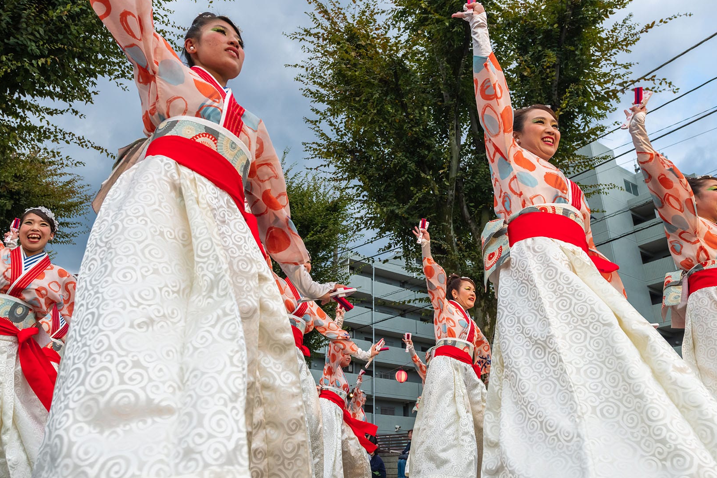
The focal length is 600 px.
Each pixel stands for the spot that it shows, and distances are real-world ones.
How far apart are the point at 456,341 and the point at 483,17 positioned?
347 centimetres

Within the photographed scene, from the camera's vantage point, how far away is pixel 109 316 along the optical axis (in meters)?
1.46

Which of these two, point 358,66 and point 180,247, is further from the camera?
point 358,66

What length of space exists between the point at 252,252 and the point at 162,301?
16.9 inches

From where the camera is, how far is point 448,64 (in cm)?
1119

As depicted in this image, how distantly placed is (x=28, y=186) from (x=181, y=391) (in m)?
13.4

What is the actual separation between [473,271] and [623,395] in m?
8.37

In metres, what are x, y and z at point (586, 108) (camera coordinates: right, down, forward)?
(4.12, -2.36, 11.04)

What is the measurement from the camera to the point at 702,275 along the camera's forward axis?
3.91 meters

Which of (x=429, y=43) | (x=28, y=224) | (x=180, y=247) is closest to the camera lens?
(x=180, y=247)

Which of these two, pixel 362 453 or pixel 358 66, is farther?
pixel 358 66

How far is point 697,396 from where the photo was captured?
1.99 meters

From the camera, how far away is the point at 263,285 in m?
1.94

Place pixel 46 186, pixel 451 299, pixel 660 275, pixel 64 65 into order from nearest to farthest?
pixel 451 299
pixel 64 65
pixel 46 186
pixel 660 275

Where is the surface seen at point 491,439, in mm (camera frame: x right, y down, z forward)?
(531, 799, 2412)

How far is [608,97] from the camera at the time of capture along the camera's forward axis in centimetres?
1129

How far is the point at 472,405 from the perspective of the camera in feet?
18.0

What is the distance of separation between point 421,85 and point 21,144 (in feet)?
22.5

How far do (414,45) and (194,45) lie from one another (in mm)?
9616

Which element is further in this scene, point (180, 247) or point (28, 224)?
point (28, 224)

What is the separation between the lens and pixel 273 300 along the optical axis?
1.93 meters

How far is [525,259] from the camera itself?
2.63m

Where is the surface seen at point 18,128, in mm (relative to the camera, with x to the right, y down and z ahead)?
(-5035, -1637, 8878)
